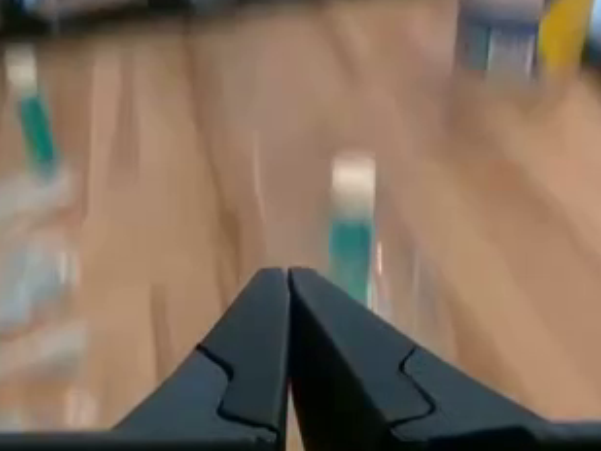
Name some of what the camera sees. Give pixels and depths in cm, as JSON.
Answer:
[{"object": "station", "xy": [356, 269], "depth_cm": 33.9}]

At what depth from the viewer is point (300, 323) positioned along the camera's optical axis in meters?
0.090

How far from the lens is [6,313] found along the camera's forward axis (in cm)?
38.2

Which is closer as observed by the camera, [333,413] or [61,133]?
[333,413]

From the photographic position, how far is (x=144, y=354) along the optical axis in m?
0.359

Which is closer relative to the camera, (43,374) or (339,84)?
(43,374)

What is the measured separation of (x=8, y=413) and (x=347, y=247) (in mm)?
202

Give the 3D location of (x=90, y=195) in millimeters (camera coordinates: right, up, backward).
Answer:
(-160, 23, -467)

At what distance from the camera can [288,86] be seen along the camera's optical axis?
57.3 cm

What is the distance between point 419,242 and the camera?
41.9 centimetres

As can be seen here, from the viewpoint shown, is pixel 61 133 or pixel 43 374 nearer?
pixel 43 374

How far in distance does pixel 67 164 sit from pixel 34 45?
0.812 feet

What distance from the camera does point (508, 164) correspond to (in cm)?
47.3

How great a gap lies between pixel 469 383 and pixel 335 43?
593 millimetres

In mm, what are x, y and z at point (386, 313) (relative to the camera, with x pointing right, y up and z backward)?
(48, -51, -377)

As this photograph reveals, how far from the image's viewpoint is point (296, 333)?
0.092 m

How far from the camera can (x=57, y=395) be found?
0.339 meters

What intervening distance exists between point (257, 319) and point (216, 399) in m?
0.021
